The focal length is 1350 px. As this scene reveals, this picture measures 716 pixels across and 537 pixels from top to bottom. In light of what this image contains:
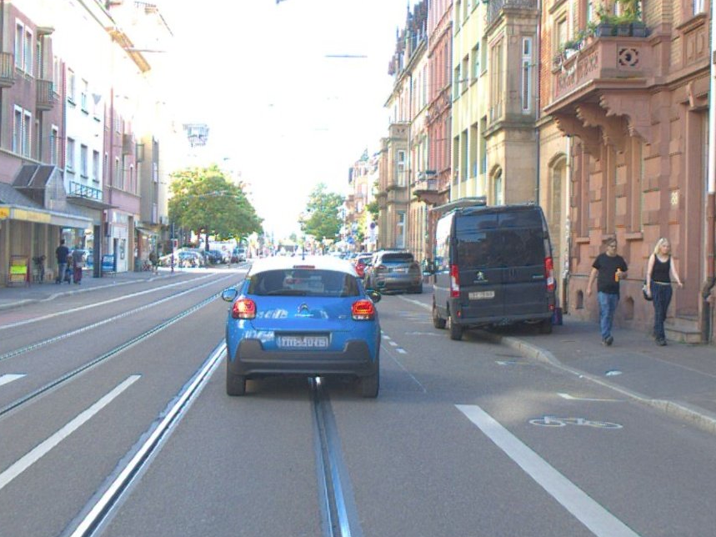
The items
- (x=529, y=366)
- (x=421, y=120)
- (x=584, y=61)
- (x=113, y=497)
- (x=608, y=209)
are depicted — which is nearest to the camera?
(x=113, y=497)

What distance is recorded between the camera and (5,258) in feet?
166

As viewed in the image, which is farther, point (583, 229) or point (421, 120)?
point (421, 120)

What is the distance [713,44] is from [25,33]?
121ft

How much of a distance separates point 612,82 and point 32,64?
34.7 metres

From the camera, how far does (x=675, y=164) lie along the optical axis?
2524 centimetres

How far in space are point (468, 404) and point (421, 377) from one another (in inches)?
129

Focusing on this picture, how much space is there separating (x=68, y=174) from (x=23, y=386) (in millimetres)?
49905

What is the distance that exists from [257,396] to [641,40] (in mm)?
14220

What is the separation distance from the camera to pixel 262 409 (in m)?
13.4

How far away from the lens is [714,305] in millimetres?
22398

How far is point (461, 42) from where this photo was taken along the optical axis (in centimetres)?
5685

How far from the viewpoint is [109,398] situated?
46.7 feet

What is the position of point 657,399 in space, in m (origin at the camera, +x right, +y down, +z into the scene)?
(3.39, 1.42, 15.38)

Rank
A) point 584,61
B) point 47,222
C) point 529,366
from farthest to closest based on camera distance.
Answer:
point 47,222 → point 584,61 → point 529,366

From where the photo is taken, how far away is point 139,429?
38.6 ft

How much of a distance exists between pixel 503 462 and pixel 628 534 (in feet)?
8.91

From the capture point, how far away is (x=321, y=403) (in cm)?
1447

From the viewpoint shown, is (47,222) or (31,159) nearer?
(47,222)

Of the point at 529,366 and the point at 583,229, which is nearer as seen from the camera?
the point at 529,366

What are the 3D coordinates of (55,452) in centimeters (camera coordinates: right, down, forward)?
(-231, 134, 1023)

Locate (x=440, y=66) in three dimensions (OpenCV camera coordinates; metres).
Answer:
(4.08, -9.53, 66.49)

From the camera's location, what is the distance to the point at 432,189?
2551 inches
